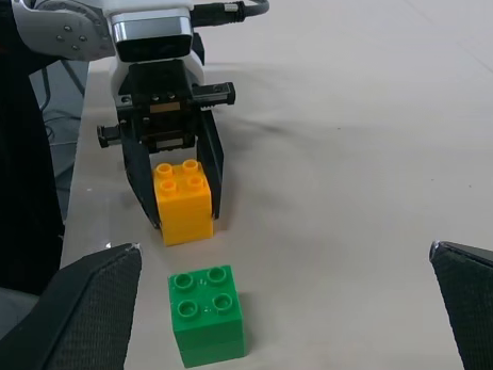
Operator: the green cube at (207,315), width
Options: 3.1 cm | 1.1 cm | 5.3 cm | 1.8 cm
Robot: 3.1 cm
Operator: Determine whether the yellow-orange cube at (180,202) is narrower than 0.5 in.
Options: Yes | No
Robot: No
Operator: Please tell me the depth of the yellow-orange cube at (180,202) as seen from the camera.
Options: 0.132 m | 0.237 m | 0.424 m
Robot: 0.237 m
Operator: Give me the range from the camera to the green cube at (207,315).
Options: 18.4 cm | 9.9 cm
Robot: 18.4 cm
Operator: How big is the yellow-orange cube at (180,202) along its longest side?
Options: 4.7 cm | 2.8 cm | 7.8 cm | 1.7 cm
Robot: 4.7 cm
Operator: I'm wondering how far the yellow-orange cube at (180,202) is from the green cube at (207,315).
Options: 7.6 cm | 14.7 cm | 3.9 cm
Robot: 7.6 cm
